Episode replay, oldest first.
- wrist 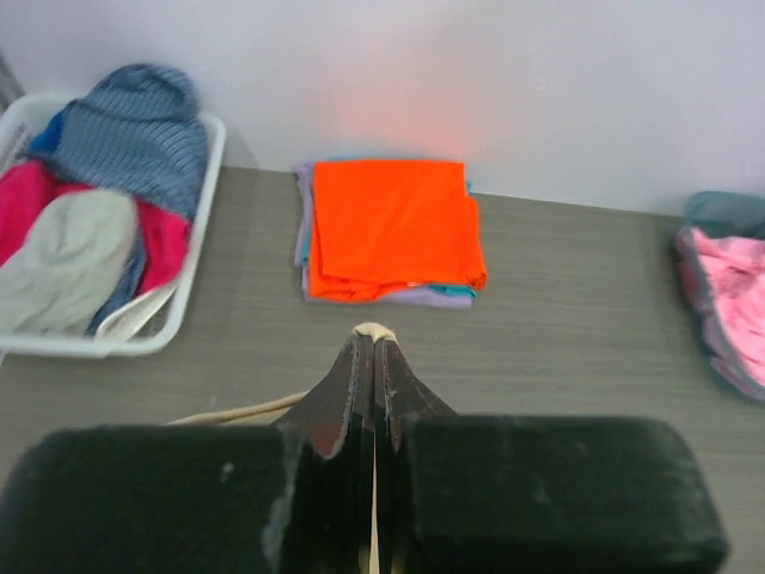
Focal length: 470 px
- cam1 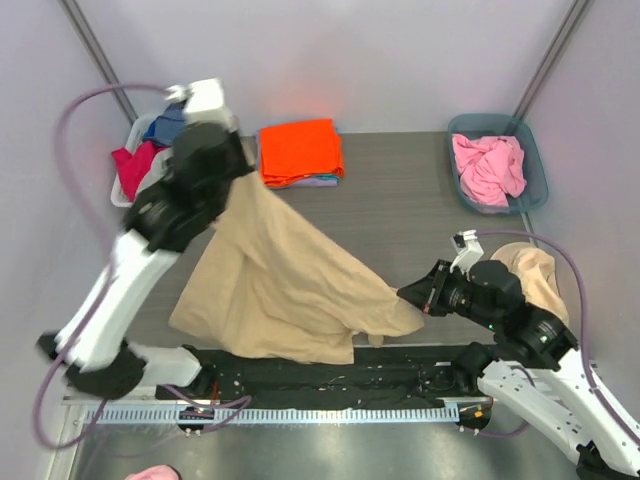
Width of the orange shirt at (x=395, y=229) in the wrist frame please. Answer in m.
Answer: 0.255
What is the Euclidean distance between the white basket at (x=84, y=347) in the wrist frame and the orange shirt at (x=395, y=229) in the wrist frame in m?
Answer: 0.389
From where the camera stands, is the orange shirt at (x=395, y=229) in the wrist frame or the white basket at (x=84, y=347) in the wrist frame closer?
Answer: white basket
